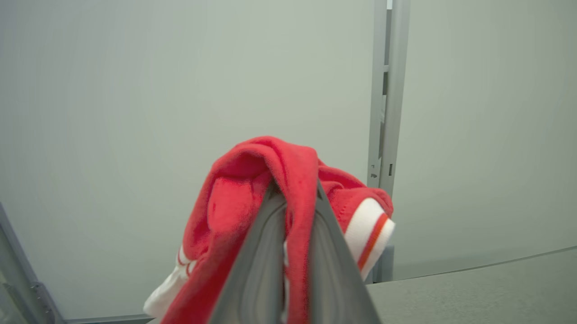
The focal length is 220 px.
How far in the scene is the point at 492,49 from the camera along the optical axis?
52.1cm

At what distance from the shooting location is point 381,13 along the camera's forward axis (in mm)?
487

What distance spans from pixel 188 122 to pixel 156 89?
0.10 m

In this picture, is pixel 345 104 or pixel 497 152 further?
pixel 497 152

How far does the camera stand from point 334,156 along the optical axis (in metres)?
0.57

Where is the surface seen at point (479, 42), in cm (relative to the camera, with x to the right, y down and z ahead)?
(46.7, -27.5, 51.5)

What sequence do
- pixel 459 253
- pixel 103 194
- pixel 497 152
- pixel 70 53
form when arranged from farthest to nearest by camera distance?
pixel 459 253 → pixel 497 152 → pixel 103 194 → pixel 70 53

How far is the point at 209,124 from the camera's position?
52.2cm

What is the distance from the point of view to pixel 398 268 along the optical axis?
0.70m

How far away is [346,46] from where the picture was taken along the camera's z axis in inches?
19.68

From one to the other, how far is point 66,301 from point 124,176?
19.74 inches

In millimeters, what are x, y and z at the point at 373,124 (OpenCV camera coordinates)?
(216, -78, 556)

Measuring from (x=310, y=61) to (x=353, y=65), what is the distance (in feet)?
0.33

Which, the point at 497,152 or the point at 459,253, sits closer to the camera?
the point at 497,152

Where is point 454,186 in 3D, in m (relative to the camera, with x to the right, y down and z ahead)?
(0.475, 0.088, 0.621)

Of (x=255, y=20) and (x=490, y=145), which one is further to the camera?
(x=490, y=145)

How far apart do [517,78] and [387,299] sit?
644mm

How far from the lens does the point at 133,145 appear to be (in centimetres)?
51.8

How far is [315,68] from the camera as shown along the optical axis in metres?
0.51

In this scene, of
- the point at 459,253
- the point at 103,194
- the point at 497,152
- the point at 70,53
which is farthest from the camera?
the point at 459,253

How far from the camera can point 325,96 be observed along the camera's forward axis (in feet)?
1.73

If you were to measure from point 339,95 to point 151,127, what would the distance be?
45.1 centimetres

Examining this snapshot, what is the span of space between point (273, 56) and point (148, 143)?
36.0 cm
